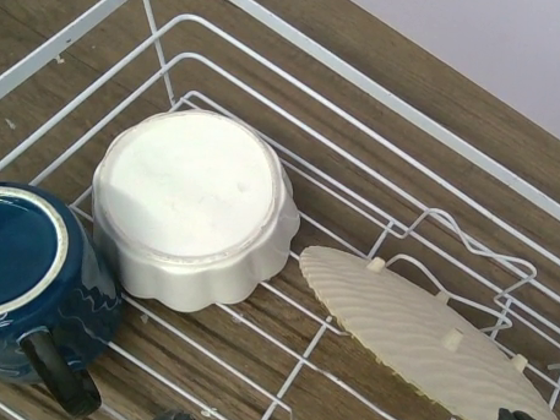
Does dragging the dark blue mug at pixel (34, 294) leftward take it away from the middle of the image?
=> yes
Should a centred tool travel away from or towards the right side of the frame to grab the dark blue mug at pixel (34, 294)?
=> away from
